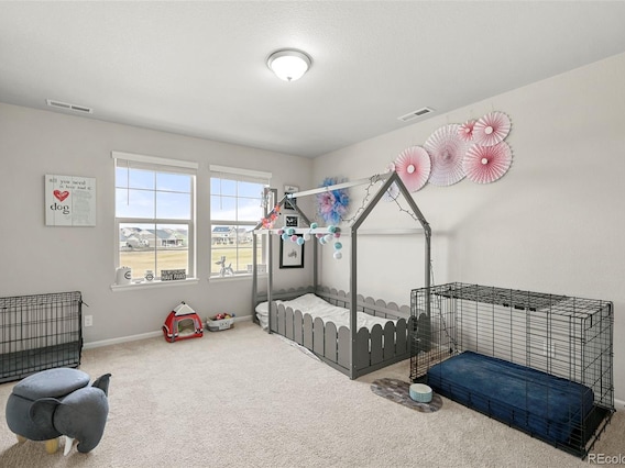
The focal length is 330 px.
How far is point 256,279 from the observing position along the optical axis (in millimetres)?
4378

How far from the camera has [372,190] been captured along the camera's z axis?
159 inches

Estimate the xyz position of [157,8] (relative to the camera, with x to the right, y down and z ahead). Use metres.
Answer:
(-0.82, -1.20, 1.73)

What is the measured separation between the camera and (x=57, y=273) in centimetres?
318

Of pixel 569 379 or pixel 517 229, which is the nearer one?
pixel 569 379

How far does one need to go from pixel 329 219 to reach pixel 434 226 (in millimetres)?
1550

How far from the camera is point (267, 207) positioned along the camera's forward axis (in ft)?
14.5

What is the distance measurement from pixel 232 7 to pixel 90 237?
2.76 meters

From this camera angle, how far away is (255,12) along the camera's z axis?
1769mm

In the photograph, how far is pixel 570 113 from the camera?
2.47 meters

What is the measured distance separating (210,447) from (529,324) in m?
2.49

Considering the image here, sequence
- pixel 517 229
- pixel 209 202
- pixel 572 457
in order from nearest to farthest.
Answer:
pixel 572 457 < pixel 517 229 < pixel 209 202

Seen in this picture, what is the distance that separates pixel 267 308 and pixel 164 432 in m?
2.06

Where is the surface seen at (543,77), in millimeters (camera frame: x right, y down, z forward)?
(1757, -1196, 2537)

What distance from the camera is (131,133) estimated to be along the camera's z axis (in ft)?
11.6

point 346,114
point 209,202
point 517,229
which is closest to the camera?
point 517,229

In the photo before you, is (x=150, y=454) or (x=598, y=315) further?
(x=598, y=315)

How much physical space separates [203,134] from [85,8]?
2.12 metres

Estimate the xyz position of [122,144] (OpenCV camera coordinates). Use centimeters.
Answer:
(-204, -96, 350)

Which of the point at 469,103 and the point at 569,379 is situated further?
the point at 469,103

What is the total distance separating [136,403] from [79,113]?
2749mm

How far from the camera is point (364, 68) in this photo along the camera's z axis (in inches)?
93.7

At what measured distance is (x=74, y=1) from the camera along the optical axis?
1.68 metres
